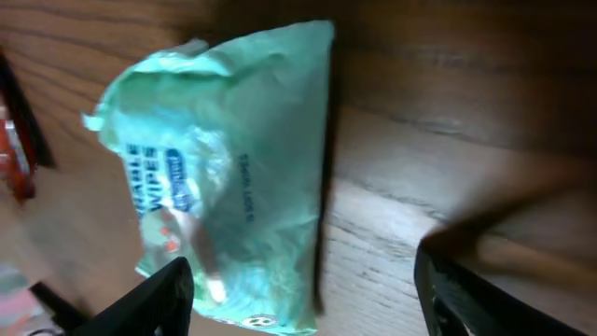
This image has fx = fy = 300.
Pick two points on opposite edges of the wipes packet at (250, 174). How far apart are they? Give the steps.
Actual size ≈ 6.4 cm
Endpoints: (125, 167), (322, 179)
Size in pixels = √((322 − 125)² + (179 − 167)²) = 197 px
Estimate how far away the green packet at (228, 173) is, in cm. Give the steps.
Actual size ≈ 6.3 cm
Endpoints: (125, 168), (321, 179)
Size in pixels = √((321 − 125)² + (179 − 168)²) = 196 px
Distance from the camera = focal length × actual size ÷ size in pixels = 300 × 6.3 ÷ 196 = 9.6 cm
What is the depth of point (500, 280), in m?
0.09
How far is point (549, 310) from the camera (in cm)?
8.2
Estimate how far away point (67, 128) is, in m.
0.19
